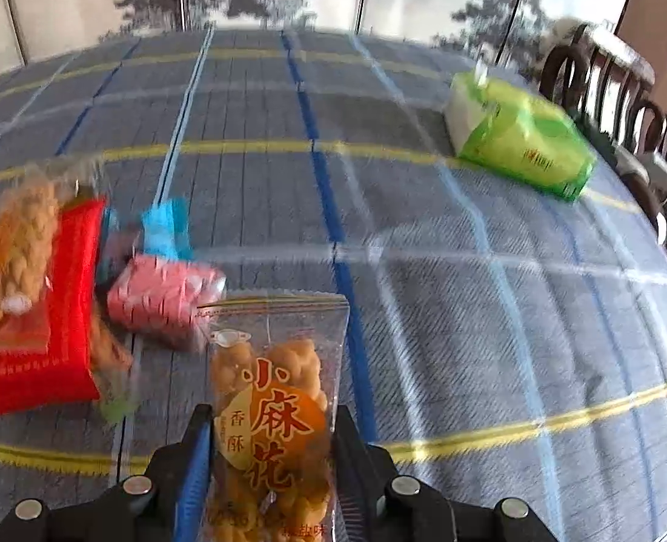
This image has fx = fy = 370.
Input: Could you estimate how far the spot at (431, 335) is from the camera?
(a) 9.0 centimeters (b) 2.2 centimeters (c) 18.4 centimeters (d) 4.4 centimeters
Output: (c) 18.4 centimeters
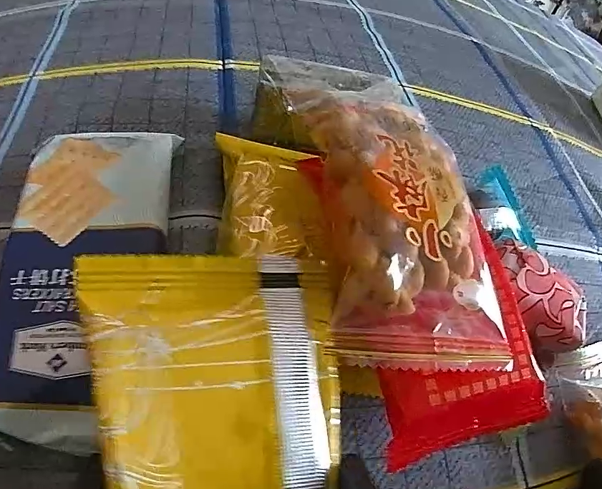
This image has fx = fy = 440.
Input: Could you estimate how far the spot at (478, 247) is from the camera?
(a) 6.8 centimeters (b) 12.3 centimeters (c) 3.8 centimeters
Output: (b) 12.3 centimeters
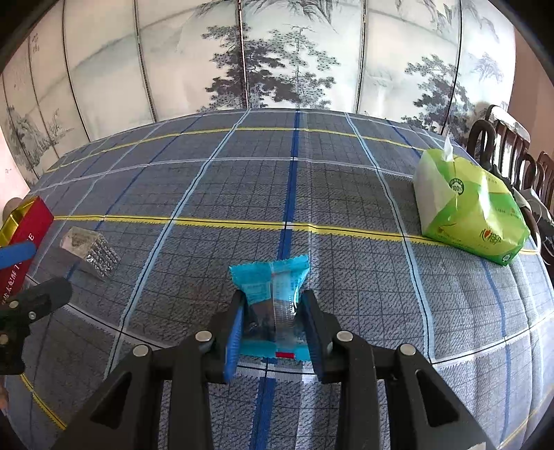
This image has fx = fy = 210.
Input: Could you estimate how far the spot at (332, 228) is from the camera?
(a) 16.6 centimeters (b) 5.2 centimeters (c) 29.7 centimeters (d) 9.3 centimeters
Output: (a) 16.6 centimeters
